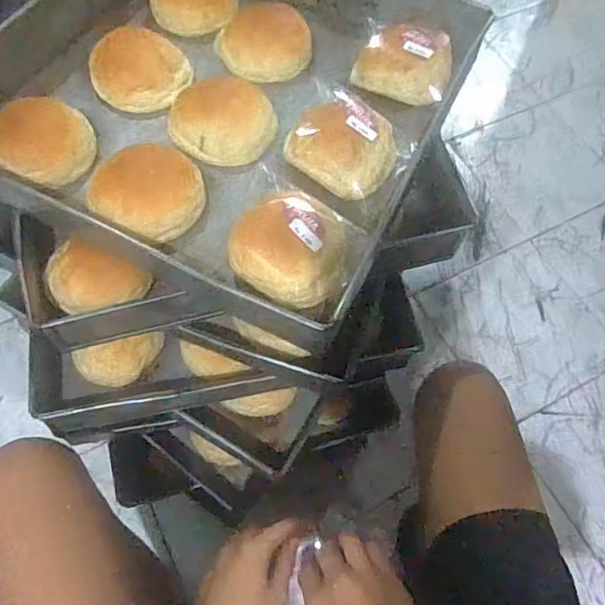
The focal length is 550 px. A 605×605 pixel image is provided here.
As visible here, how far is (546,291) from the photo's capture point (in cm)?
109.7

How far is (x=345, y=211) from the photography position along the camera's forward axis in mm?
491

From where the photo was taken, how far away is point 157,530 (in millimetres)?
855

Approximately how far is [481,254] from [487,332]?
17.9 centimetres

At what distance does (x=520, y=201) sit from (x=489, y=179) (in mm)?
81

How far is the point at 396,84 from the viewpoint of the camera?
1.812 ft

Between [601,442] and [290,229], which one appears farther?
[601,442]

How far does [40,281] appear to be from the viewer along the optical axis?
48.2 centimetres

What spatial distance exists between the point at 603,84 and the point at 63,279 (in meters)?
1.36

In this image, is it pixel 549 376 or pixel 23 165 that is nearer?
pixel 23 165

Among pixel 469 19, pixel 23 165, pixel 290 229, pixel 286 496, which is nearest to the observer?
pixel 290 229

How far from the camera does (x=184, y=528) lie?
0.87 metres

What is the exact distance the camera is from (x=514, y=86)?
134.8cm

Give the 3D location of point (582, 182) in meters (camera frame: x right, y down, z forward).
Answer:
(0.611, -0.263, 1.212)

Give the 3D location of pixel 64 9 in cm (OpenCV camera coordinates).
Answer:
(-24.6, -30.2, 55.1)

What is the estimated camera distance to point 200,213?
18.75 inches

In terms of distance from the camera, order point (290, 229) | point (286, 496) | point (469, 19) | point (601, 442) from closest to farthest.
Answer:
1. point (290, 229)
2. point (469, 19)
3. point (286, 496)
4. point (601, 442)

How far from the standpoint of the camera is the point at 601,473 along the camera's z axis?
37.00 inches

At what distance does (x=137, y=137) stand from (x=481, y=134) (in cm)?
93.5

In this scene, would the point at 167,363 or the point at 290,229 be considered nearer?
the point at 290,229

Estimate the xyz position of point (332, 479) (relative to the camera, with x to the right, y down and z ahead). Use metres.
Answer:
(0.045, 0.282, 0.874)

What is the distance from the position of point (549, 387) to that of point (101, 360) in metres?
0.79

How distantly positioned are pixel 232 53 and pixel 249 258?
0.849ft
